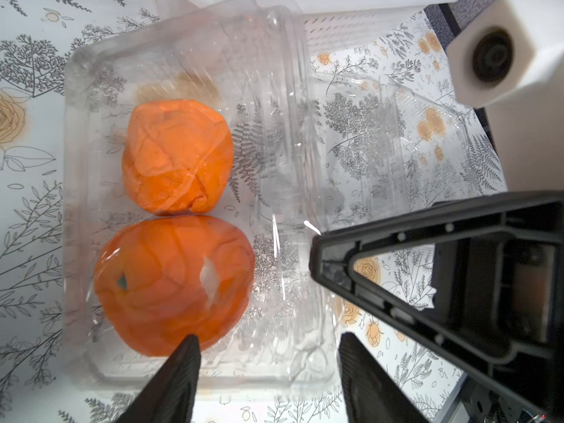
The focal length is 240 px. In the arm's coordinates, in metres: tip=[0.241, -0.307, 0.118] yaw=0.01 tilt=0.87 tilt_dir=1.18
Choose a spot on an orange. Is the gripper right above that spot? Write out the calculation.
Orange: at (178, 159)
Spot straight below the gripper: (211, 317)
Offset right in the image ≈ -0.039 m
Offset up in the image ≈ 0.080 m
Image right, in the arm's axes = (cos(yaw), sin(yaw)) = (cos(0.01), sin(0.01)) = (1.000, 0.010)
Image up, in the arm's axes = (-sin(yaw), cos(yaw)) = (-0.010, 1.000)
Move = offset right · image right + offset up · image up = -0.039 · (1.000, 0.010) + 0.080 · (-0.010, 1.000) = (-0.040, 0.080) m
Goal = tip + move = (0.241, -0.307) + (-0.040, 0.080) = (0.201, -0.227) m
Distance to move = √((-0.040)² + 0.080²) = 0.089 m
Lined up (within 0.02 m)? 0.089 ≥ 0.02, so no
